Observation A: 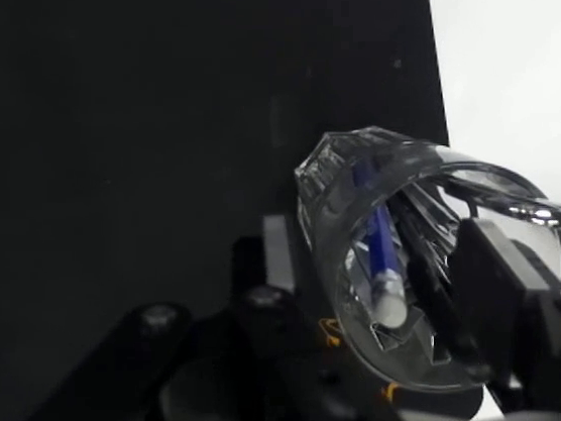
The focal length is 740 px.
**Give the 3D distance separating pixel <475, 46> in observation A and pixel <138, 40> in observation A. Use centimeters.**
16.1 centimetres

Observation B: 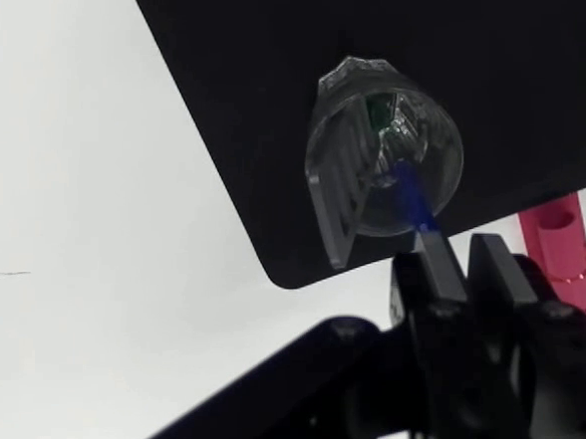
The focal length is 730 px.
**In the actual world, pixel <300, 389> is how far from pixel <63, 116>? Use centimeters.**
41.2 centimetres

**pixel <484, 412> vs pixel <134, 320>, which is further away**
pixel <134, 320>

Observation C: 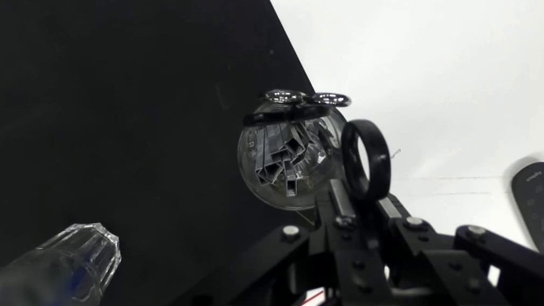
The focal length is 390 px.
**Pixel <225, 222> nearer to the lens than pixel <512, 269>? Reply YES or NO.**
NO

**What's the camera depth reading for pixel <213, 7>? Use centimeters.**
35.8 centimetres

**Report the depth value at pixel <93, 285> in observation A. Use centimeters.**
35.7 centimetres

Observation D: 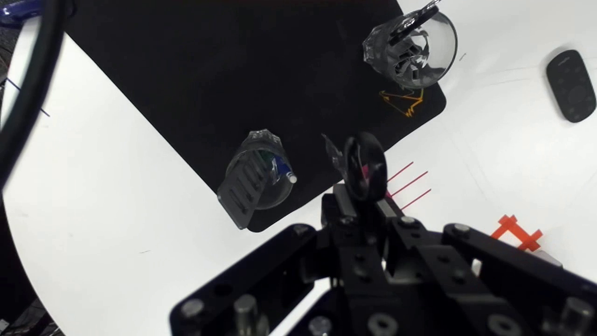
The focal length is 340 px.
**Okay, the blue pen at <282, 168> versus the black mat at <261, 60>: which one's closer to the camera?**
the blue pen

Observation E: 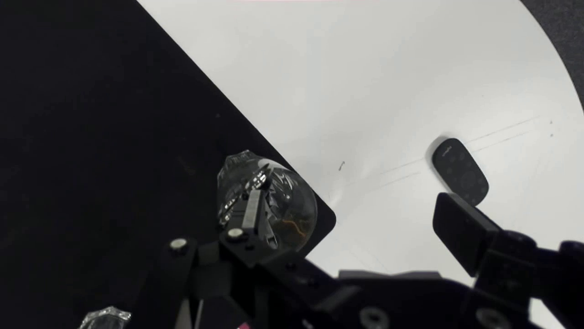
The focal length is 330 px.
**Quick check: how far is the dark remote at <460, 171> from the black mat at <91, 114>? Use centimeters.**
46.0 centimetres

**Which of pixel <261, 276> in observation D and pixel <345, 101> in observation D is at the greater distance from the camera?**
pixel <345, 101> in observation D

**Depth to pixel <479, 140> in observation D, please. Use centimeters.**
54.1 centimetres

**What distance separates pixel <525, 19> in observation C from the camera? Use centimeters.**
37.8 centimetres

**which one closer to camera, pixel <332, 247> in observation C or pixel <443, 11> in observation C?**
pixel <332, 247> in observation C

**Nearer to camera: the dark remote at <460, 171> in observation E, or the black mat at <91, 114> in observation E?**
the black mat

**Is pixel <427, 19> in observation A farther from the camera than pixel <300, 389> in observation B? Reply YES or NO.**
YES

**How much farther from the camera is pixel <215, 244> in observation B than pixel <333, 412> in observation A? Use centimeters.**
42.5 centimetres

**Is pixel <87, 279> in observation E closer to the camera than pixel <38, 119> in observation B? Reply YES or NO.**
YES

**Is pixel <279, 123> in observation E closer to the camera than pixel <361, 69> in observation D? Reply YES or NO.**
YES

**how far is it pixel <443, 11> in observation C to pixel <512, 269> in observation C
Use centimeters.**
33.0 centimetres

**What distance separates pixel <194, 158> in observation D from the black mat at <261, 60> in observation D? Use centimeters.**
17.5 centimetres

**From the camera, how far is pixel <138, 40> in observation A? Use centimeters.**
32.6 centimetres

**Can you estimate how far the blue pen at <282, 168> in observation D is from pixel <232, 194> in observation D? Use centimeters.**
6.5 centimetres

